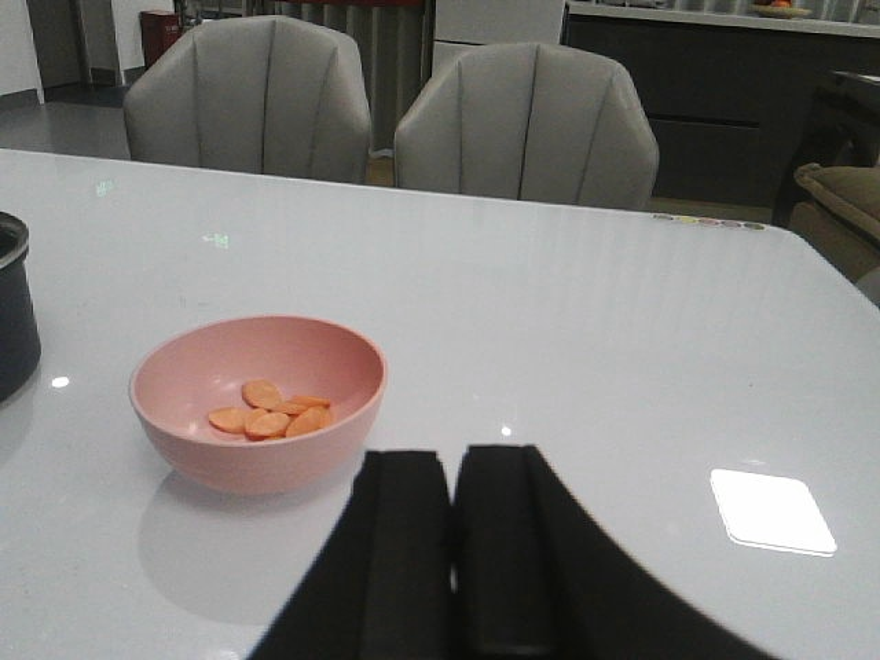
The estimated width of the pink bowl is 12 cm.
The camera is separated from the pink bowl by 39 cm.
